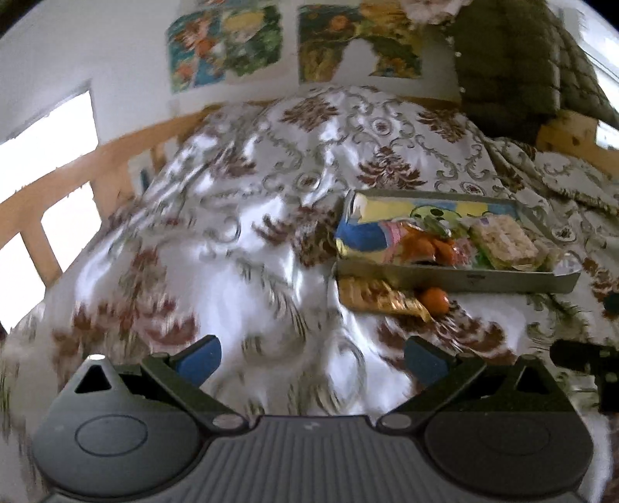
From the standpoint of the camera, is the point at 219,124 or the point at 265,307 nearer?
the point at 265,307

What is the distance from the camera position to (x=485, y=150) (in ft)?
2.132

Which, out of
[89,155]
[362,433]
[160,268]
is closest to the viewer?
[362,433]

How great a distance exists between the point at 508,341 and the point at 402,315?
132 millimetres

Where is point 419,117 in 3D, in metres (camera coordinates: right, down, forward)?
(0.310, -0.438, 0.712)

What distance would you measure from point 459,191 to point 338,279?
41.9 centimetres

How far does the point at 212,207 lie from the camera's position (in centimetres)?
40.3

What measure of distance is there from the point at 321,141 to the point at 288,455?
2.247 ft

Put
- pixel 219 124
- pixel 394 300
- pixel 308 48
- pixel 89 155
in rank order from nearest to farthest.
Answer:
pixel 394 300, pixel 89 155, pixel 219 124, pixel 308 48

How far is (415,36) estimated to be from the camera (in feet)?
2.858

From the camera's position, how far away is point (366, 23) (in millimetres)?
852

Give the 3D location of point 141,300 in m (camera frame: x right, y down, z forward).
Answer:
(-0.168, 0.031, 0.243)

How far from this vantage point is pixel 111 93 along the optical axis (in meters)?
0.928

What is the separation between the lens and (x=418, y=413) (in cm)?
6.1

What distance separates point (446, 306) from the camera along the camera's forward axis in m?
0.299

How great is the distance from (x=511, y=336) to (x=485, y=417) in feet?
0.937

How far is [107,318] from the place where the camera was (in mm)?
234

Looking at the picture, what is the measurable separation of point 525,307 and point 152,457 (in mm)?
398

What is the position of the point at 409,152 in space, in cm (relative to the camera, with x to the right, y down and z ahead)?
(24.5, -29.6, 66.1)

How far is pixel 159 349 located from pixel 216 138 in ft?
2.244

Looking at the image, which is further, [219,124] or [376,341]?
[219,124]

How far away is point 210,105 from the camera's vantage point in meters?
1.023

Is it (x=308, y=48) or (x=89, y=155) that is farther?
(x=308, y=48)
